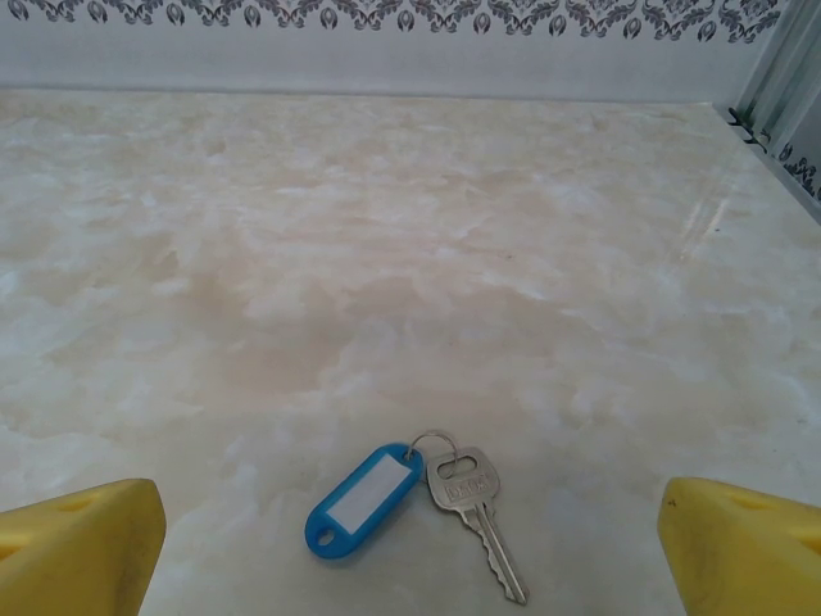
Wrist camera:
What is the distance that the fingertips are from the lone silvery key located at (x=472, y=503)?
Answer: approximately 3.6 in
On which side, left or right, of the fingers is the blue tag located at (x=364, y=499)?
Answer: left
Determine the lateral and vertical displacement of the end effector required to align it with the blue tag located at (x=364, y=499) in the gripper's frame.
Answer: 0.6 in left, 2.3 in down
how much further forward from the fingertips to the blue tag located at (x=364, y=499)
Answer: approximately 2.3 in
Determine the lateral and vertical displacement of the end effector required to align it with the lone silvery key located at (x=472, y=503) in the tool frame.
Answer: 0.8 in right, 2.5 in down
